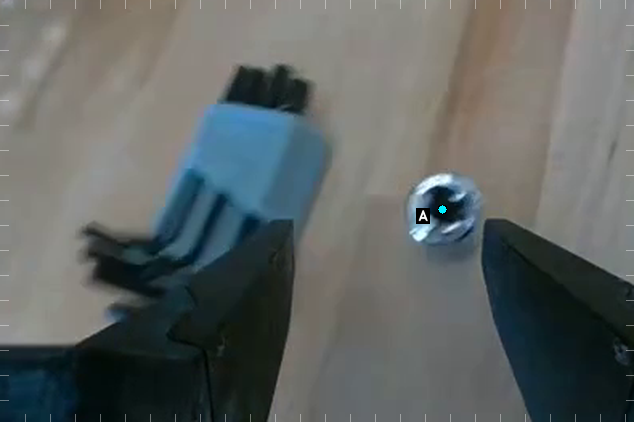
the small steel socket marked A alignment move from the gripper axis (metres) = right: 0.011; up: 0.003
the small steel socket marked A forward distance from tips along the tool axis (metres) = 0.011
